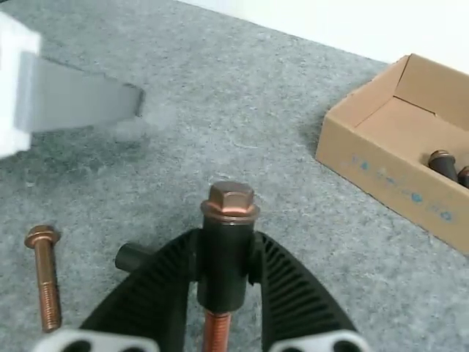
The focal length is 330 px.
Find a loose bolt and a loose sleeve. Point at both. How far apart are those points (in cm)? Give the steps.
Loose bolt: pixel (44, 275), depth ≈ 21.7 cm
Loose sleeve: pixel (133, 257), depth ≈ 22.2 cm
Offset across the image ≈ 5.8 cm
Depth offset = 22.2 - 21.7 = 0.5 cm
Straight-line distance = sqrt(offset across the image^2 + depth offset^2) = sqrt(5.8^2 + 0.5^2) = 5.8 cm
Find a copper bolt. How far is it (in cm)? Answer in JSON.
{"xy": [231, 200], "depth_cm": 11.3}
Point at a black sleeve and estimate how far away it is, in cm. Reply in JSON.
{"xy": [223, 253], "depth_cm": 11.4}
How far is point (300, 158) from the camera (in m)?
0.306
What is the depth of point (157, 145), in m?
0.313
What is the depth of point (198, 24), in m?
0.495
